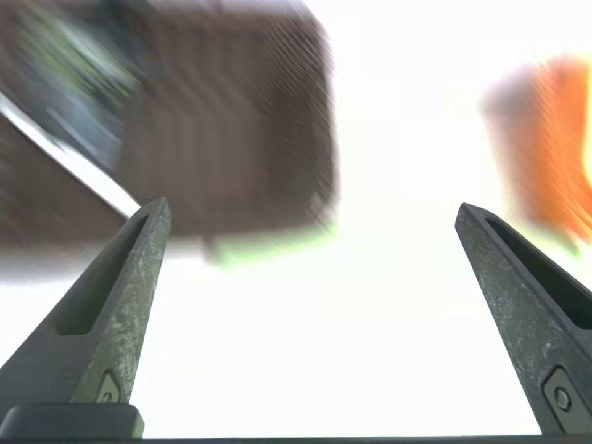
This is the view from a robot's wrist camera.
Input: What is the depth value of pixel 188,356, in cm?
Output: Estimated at 32.7 cm.
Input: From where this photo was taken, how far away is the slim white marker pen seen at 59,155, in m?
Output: The slim white marker pen seen at 59,155 sits about 0.338 m away.
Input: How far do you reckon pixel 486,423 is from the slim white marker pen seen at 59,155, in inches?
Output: Roughly 18.0 in in a straight line.
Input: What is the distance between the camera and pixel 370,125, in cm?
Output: I'd say 42.8 cm.
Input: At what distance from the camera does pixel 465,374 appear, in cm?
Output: I'd say 37.9 cm.
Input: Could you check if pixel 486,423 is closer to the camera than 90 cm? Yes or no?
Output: Yes
